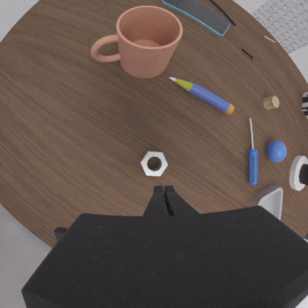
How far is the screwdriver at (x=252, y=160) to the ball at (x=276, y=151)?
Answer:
Roughly 0.056 m.
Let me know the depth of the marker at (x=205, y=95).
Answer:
Roughly 0.212 m.
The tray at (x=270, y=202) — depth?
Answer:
Roughly 0.264 m from the viewpoint.
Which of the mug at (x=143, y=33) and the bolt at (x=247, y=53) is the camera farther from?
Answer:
It's the bolt.
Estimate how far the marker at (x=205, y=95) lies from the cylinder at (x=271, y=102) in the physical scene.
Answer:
~0.149 m
